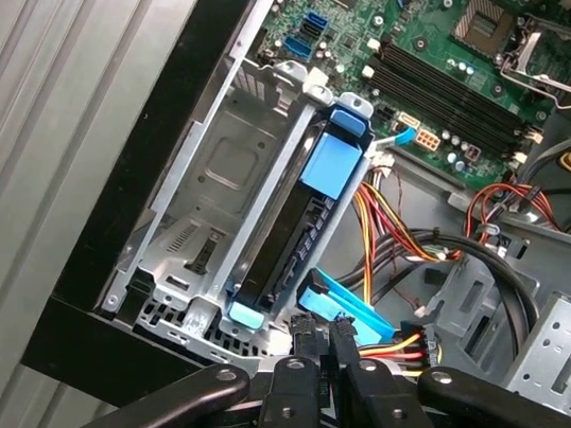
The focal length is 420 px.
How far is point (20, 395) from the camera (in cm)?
36.0
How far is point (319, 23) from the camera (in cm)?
32.7
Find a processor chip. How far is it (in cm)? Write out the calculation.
Position in the image: (484, 28)
Edges: (471, 48), (497, 5)
Apparent size = sqrt((497 - 471)**2 + (48 - 5)**2) = 50 px
Real size ~ 4.0 cm
Depth = focal length * real size / apparent size = 420 * 4.0 / 50 = 33.6 cm
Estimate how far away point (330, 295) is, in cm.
20.7
